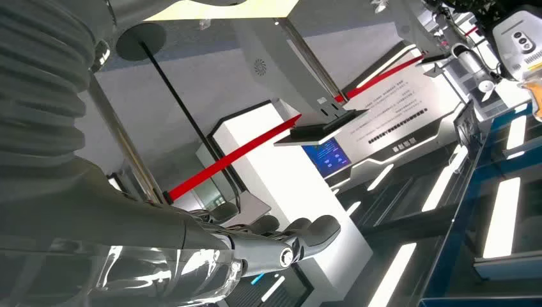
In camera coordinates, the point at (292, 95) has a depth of 1504 mm.
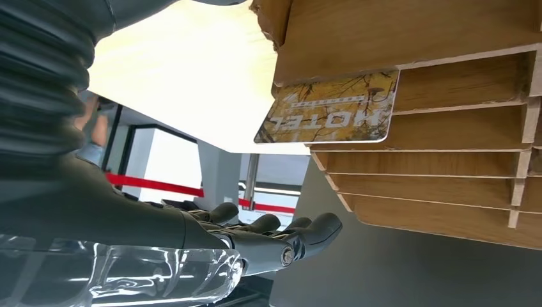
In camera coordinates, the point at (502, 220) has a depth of 177 mm.
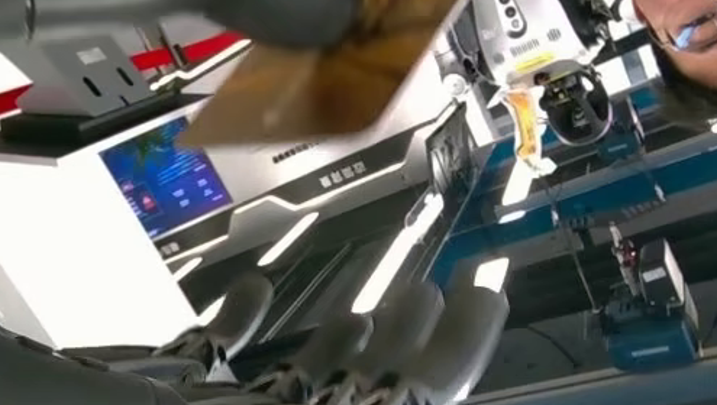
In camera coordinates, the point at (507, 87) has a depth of 2048 mm.
